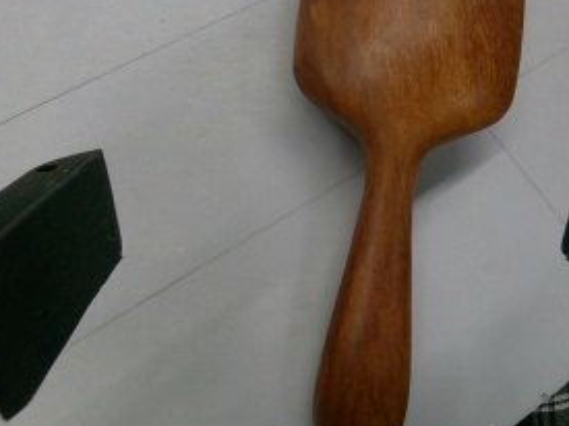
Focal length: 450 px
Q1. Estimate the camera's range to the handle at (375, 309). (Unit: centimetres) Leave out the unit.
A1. 14.3

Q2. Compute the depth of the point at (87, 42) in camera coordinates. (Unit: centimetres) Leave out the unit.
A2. 19.8

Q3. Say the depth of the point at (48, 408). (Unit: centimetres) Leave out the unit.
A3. 15.7

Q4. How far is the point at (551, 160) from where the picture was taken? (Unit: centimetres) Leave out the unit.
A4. 18.3

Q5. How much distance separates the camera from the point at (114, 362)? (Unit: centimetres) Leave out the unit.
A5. 16.2

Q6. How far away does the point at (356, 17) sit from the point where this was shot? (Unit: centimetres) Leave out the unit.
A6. 15.7

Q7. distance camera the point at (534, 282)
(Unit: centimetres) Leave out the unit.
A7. 16.9

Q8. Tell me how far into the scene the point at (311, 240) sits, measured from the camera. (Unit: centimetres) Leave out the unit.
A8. 17.4

